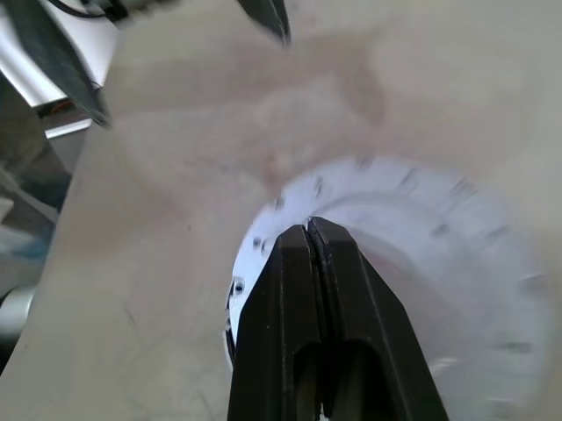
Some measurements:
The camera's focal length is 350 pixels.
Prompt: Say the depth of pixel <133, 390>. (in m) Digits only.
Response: 0.139

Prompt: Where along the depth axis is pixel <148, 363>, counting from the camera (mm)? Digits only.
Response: 143

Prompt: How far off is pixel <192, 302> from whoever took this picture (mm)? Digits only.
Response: 152

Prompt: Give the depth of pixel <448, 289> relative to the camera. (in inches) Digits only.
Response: 3.6

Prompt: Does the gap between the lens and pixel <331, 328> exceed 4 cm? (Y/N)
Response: Y

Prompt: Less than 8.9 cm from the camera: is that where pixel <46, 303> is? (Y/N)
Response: N

